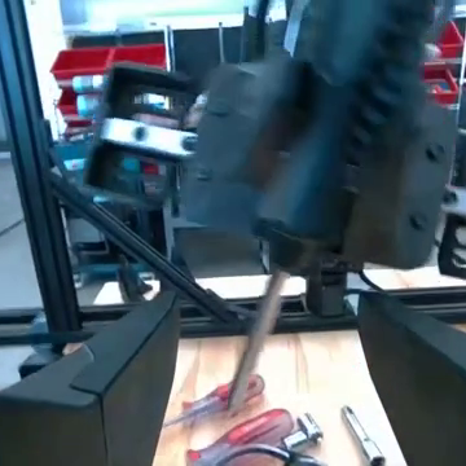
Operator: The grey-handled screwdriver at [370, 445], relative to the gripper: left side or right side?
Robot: Right for the grey-handled screwdriver at [370, 445].
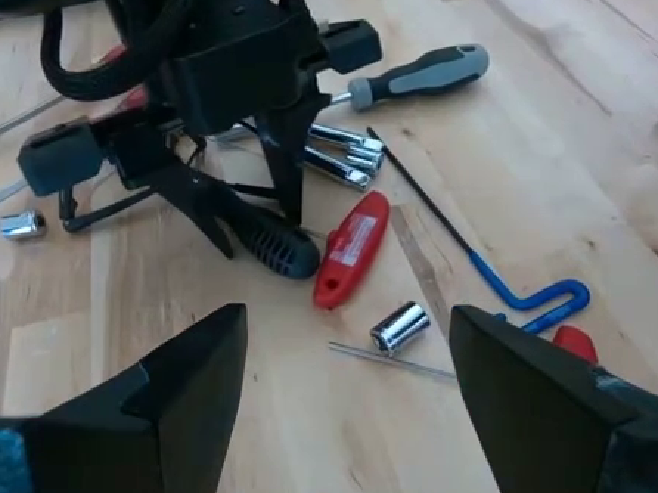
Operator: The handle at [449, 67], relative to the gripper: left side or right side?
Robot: Right for the handle at [449, 67].
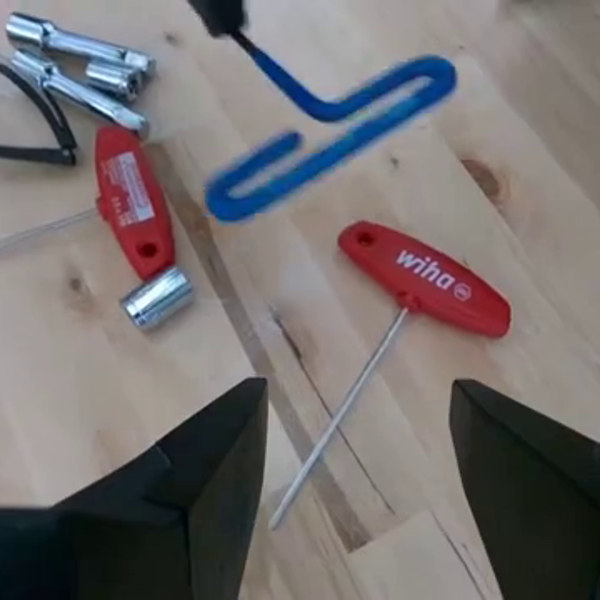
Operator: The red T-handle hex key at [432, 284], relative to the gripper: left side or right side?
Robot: Right for the red T-handle hex key at [432, 284].
